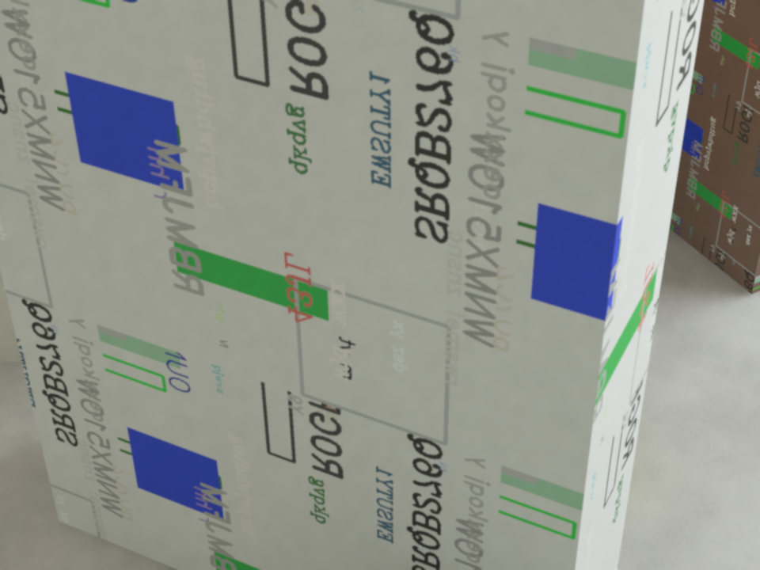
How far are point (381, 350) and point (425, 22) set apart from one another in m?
0.109

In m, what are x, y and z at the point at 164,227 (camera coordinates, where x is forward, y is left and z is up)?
(0.417, 0.063, 0.017)

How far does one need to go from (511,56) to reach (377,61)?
0.036 metres

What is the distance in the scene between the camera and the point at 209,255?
41.5 centimetres

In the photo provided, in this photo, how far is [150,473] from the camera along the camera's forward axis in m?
0.497

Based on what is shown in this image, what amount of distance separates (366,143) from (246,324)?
8.7cm

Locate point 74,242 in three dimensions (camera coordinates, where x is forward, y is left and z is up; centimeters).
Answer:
(44.0, 9.4, 1.3)

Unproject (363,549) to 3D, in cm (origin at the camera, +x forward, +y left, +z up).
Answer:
(46.7, 0.5, -8.6)

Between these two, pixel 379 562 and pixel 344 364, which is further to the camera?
pixel 379 562

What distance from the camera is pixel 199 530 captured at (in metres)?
0.505

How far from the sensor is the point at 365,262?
0.387 m

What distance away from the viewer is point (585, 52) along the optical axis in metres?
0.317

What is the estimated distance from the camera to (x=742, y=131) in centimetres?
61.0

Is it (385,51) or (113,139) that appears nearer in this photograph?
(385,51)

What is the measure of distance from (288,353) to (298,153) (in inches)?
2.92

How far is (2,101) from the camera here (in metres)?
0.416

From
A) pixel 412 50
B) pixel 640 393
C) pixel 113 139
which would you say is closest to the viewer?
pixel 412 50

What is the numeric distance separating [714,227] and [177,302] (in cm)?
30.5

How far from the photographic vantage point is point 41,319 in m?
0.472

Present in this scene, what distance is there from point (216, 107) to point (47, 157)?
70 mm

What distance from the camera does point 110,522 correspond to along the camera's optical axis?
529 millimetres

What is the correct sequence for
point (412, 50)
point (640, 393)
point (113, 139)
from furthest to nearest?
point (640, 393), point (113, 139), point (412, 50)

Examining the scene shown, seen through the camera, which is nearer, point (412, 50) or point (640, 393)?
point (412, 50)
